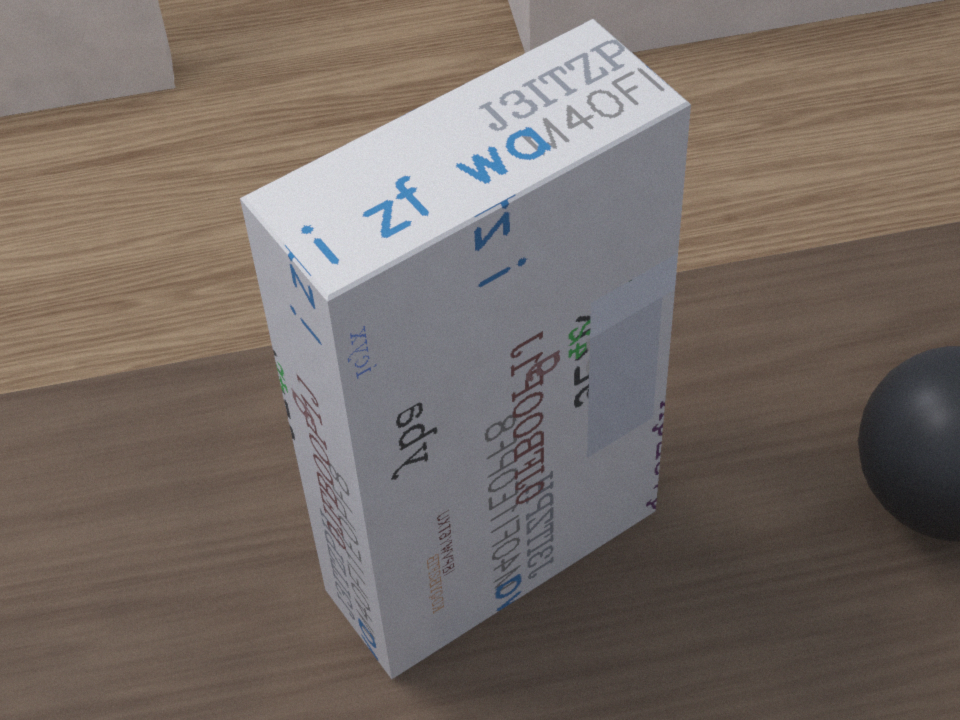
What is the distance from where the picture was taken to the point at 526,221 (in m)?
0.367

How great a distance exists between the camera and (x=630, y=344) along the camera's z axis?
431 mm

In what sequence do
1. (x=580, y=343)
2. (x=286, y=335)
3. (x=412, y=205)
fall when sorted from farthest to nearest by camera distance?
1. (x=580, y=343)
2. (x=286, y=335)
3. (x=412, y=205)

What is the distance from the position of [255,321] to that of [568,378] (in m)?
1.316

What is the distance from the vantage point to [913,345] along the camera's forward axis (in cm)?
54.5

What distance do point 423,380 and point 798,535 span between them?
16.7 centimetres

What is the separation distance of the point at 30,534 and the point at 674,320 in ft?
0.711

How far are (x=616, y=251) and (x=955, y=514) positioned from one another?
0.459 ft

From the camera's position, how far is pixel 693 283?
0.564m

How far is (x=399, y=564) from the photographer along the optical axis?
0.436 m

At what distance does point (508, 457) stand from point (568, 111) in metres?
0.100

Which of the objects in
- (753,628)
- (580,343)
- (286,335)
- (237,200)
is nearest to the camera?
(286,335)

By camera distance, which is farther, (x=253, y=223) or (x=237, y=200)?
(x=237, y=200)

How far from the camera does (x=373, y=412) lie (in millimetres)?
381

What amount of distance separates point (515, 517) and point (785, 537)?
0.310ft

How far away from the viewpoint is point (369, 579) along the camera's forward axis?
1.438 feet

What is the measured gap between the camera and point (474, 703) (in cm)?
47.3

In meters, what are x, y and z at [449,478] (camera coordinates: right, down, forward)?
(-0.008, 0.030, 0.421)

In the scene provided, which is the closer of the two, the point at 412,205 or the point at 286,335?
the point at 412,205

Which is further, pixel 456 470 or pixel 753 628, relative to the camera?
pixel 753 628

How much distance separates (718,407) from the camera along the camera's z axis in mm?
533

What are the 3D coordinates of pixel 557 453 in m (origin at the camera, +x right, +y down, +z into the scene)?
(0.021, 0.025, 0.447)

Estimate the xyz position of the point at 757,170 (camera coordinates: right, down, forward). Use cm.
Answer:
(30.1, -20.6, 181.8)
